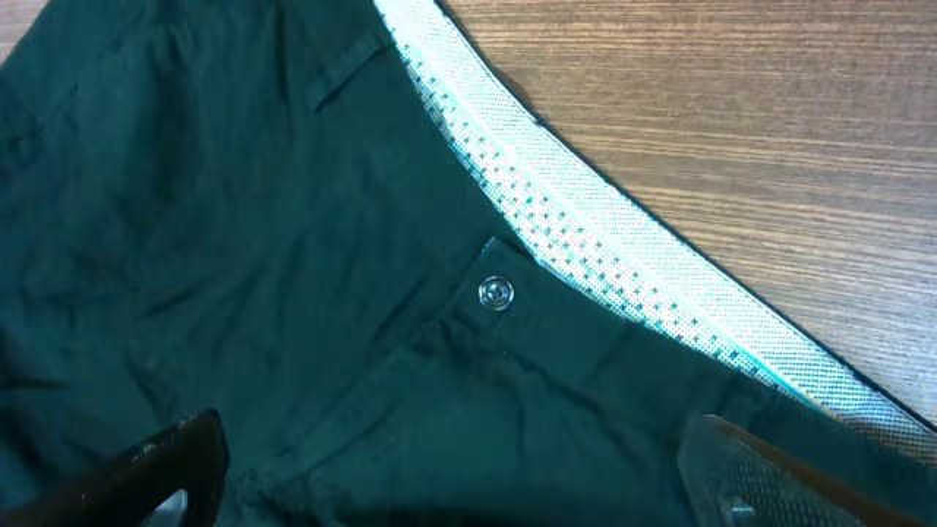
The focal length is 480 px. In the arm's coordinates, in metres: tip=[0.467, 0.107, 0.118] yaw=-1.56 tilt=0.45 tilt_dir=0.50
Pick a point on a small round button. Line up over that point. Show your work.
Small round button: pixel (495, 290)
Where the gripper would land: (526, 329)
Error right in the picture: about -0.014 m
Error up in the picture: about 0.017 m
Picture right, in the arm's axes = (cos(yaw), sin(yaw)) = (cos(-1.56), sin(-1.56)) = (0.011, -1.000)
Picture up, in the arm's axes = (-sin(yaw), cos(yaw)) = (1.000, 0.011)
Move = error right * picture right + error up * picture up = -0.014 * (0.011, -1.000) + 0.017 * (1.000, 0.011) = (0.017, 0.014) m
New position = tip + move = (0.467, 0.107) + (0.017, 0.014) = (0.484, 0.121) m
Length of the move = sqrt(0.017^2 + 0.014^2) = 0.022 m
Lined up already (within 0.02 m)? 0.022 >= 0.02, so no
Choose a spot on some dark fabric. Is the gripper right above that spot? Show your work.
Dark fabric: pixel (252, 221)
Where the gripper would land: (526, 329)
Error right in the picture: about -0.144 m
Error up in the picture: about 0.051 m
Picture right, in the arm's axes = (cos(yaw), sin(yaw)) = (cos(-1.56), sin(-1.56)) = (0.011, -1.000)
Picture up, in the arm's axes = (-sin(yaw), cos(yaw)) = (1.000, 0.011)
Move = error right * picture right + error up * picture up = -0.144 * (0.011, -1.000) + 0.051 * (1.000, 0.011) = (0.049, 0.145) m
New position = tip + move = (0.467, 0.107) + (0.049, 0.145) = (0.516, 0.252) m
Length of the move = sqrt(0.049^2 + 0.145^2) = 0.153 m
Lined up (within 0.02 m)? 0.153 >= 0.02, so no
